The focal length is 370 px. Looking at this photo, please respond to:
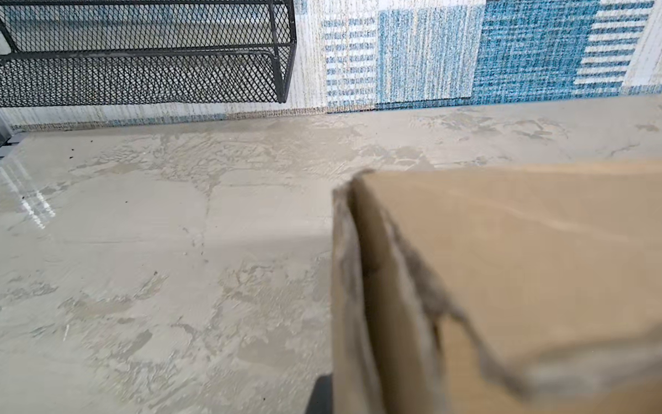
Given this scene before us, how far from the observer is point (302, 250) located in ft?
1.003

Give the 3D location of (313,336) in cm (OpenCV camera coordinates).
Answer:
(-1.2, 8.0, 25.4)

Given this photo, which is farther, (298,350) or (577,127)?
(577,127)

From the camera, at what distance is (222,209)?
0.348m

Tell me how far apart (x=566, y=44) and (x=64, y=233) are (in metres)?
0.593

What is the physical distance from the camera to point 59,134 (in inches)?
18.25

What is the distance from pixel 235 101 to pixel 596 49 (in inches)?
18.22

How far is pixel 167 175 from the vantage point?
0.391 metres

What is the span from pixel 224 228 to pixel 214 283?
0.054 meters

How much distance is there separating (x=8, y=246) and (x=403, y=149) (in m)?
0.373

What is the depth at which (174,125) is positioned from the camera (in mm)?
466

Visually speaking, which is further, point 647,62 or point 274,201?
point 647,62

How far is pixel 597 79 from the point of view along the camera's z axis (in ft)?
1.589

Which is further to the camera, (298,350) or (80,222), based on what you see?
(80,222)

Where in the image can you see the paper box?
(608, 253)

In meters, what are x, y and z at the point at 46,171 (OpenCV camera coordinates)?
(-0.305, -0.037, 0.408)

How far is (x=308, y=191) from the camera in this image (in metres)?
0.360

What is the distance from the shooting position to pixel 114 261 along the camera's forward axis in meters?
0.311
